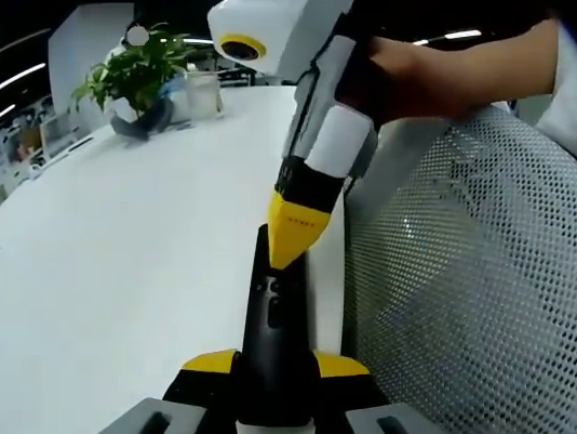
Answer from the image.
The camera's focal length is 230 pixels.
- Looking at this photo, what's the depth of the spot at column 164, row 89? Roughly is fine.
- 48 centimetres.
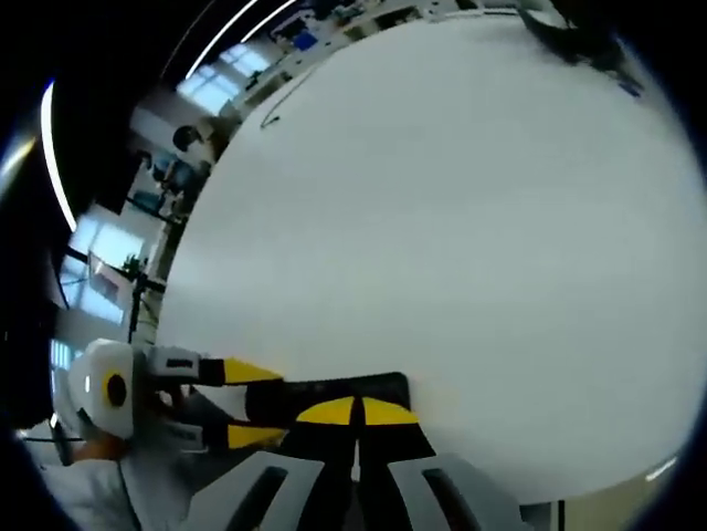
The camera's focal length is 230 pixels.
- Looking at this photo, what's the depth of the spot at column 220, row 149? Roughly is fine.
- 156 centimetres.
